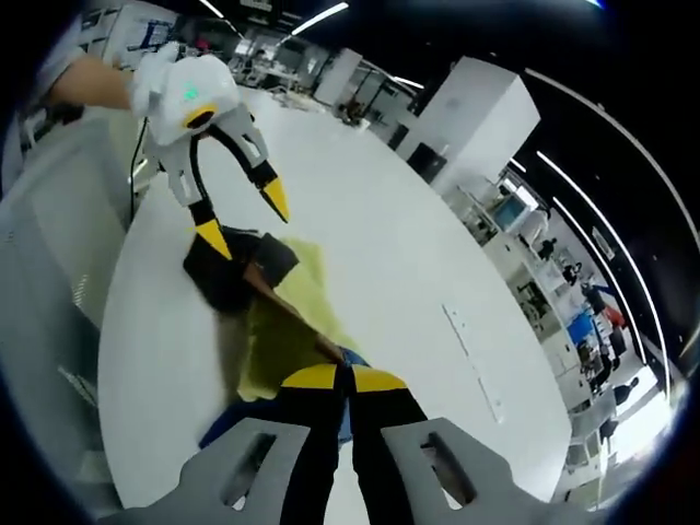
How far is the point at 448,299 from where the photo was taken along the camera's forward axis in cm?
49.6

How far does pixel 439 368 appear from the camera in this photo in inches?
13.21

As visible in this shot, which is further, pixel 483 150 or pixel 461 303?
pixel 483 150

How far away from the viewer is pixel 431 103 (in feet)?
8.39

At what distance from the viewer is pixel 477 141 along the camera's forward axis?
2.17 meters

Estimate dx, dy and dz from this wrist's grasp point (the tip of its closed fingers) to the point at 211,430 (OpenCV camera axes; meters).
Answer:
(-0.130, 0.093, 0.011)

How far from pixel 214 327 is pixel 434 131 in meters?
3.23

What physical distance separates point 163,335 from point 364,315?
27.2cm

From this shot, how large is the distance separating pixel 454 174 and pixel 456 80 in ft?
4.80

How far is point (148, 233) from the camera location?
0.23 meters

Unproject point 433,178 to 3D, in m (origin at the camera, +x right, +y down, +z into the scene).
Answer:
(1.081, -1.041, 2.576)

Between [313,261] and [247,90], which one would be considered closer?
[313,261]

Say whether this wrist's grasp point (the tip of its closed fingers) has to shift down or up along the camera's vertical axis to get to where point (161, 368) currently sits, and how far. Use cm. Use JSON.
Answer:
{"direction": "down", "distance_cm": 4.6}

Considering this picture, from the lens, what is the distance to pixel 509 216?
1844 mm

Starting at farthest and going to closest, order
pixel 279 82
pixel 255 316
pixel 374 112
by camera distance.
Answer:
pixel 374 112, pixel 279 82, pixel 255 316

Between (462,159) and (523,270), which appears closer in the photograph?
(523,270)

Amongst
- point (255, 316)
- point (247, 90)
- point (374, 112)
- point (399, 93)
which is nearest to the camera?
point (255, 316)

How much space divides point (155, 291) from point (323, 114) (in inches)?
62.06

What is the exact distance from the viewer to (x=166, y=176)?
314mm

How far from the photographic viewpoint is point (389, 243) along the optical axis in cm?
52.8

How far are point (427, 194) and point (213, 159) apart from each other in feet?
3.10

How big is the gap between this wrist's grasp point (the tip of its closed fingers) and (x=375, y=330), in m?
0.21

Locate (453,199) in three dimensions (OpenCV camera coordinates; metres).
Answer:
(1.454, -0.863, 2.817)

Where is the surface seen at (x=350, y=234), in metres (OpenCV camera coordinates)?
(0.010, -0.059, 0.470)

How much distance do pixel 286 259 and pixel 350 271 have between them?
0.17 m

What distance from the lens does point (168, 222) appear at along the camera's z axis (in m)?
0.26

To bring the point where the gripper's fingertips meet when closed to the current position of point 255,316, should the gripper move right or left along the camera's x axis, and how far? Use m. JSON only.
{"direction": "left", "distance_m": 0.108}
